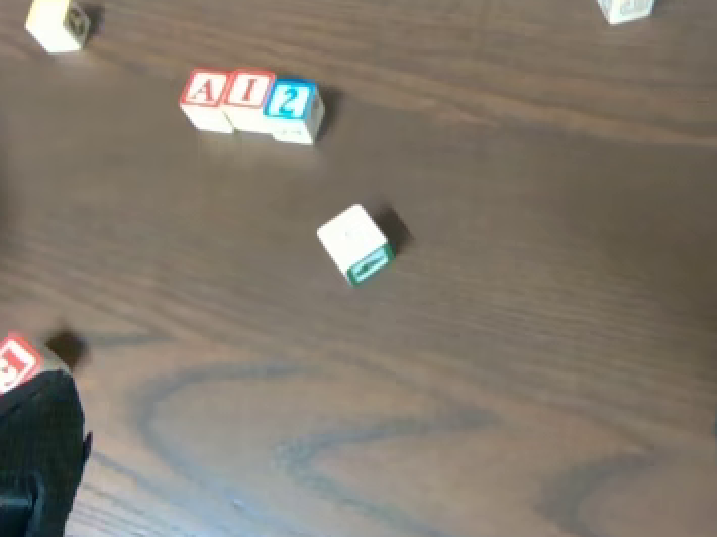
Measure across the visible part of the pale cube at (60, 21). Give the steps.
Actual size ≈ 3.8 cm
Endpoints: (39, 40), (77, 7)
Size in pixels = √((77 - 39)² + (40 - 7)²) = 50 px
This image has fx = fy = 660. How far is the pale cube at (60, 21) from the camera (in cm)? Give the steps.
Depth = focal length × actual size / size in pixels = 660 × 3.8 / 50 = 50.2 cm
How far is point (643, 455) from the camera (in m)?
0.33
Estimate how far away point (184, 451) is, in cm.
36.1
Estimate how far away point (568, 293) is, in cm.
37.1
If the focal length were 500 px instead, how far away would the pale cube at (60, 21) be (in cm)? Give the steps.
Depth = focal length × actual size / size in pixels = 500 × 3.8 / 50 = 38.0 cm
